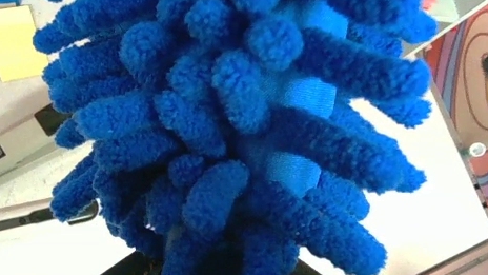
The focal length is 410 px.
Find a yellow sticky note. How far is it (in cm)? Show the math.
Position in the image: (7, 28)
Edge pixels: (2, 9), (25, 77)
Apparent span = √((25 − 2)² + (77 − 9)²) = 72 px
Real span ≈ 7.7 cm
Distance = focal length × real span ÷ apparent span = 410 × 7.7 ÷ 72 = 43.8 cm
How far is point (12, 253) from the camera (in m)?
0.386
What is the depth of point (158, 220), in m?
0.091
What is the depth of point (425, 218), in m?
0.559
